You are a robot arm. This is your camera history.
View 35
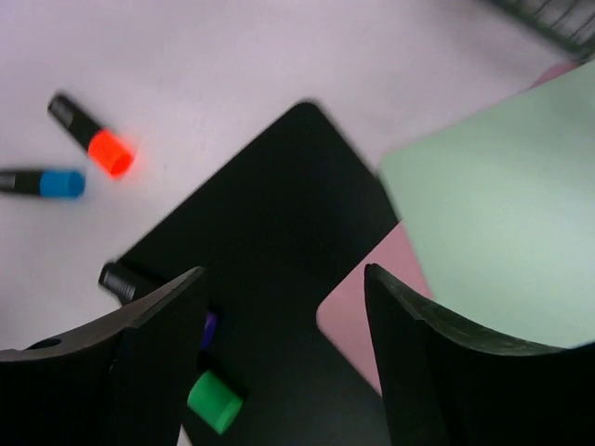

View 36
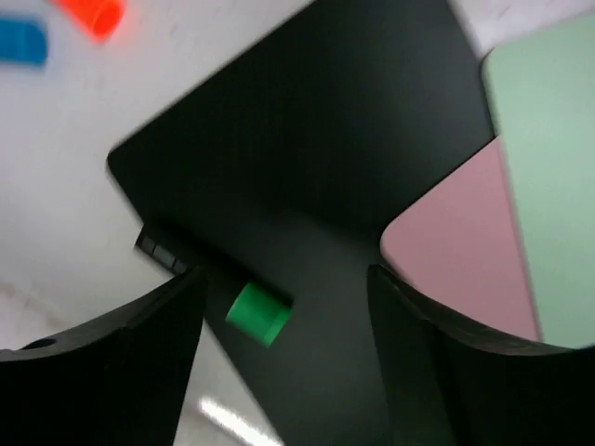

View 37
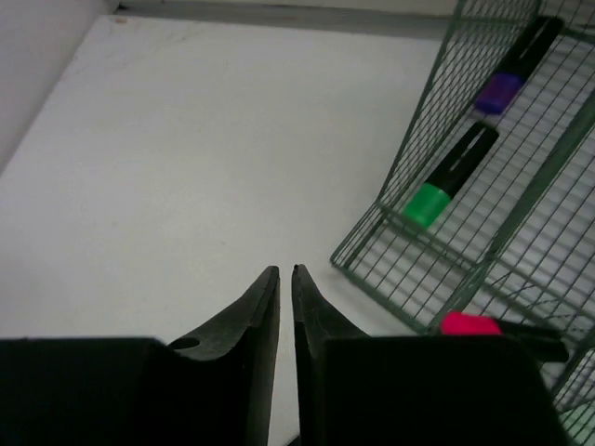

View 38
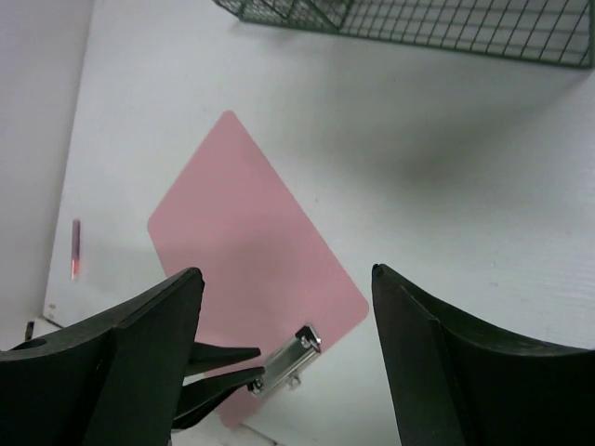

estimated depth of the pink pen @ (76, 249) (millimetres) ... 671
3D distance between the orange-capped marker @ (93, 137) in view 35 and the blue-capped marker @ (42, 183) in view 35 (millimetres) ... 61
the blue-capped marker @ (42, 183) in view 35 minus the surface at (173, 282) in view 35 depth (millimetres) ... 186
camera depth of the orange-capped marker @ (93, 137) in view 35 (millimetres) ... 298
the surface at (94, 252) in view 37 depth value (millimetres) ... 427
